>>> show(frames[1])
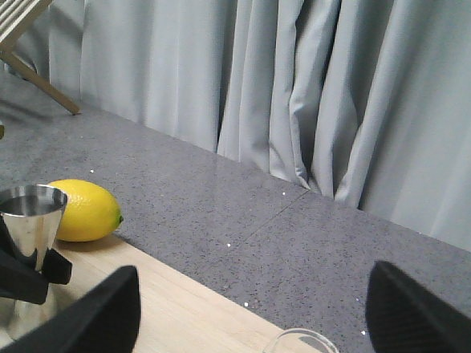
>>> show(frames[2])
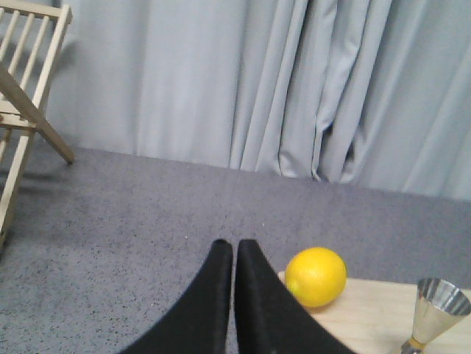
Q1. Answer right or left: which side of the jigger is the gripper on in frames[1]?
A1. right

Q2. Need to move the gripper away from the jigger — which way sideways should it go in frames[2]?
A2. left

